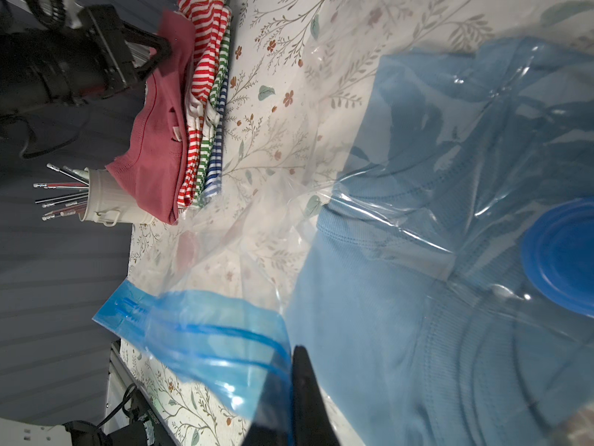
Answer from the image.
Checking: how far is pixel x=515, y=272 from my camera right now? In centimetres, please. Answer in JSON.
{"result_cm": 14.7}
Which is further into the scene, pixel x=523, y=97 or pixel x=270, y=155? Answer in JSON.
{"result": "pixel x=270, y=155"}
I'm wondering how far pixel x=515, y=272 is from pixel x=8, y=327. In centimetres, please. Answer in JSON.
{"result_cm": 83.2}
Which one is less deep in the scene, pixel x=515, y=156 or pixel x=8, y=327? Answer in JSON.
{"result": "pixel x=515, y=156"}
i need the depth for pixel x=356, y=171
In centimetres, please. Answer in JSON.
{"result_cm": 21.8}
Pixel x=168, y=399 — depth? In centimetres, please. Answer in JSON.
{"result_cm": 42.5}
How far is pixel x=168, y=399 to pixel x=515, y=156? In centimetres, please. Answer in JSON.
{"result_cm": 54.4}
